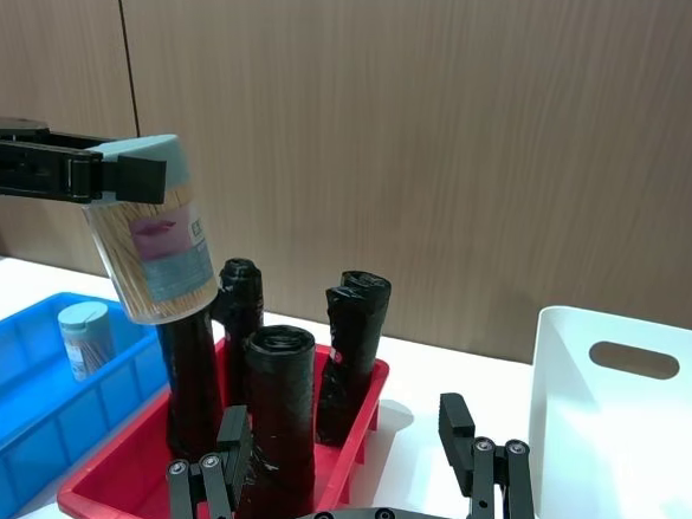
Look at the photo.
In terms of distance to the camera, between pixel 561,44 and pixel 473,213 the larger belongs to pixel 473,213.
Between pixel 338,253 and pixel 483,84, the one that comes first in depth is pixel 483,84.
Seen from the camera, pixel 495,251 lies at a depth of 553 mm.
The depth of pixel 667,201 is 477 mm.
The distance between the lens and pixel 509,434 is 473 mm.
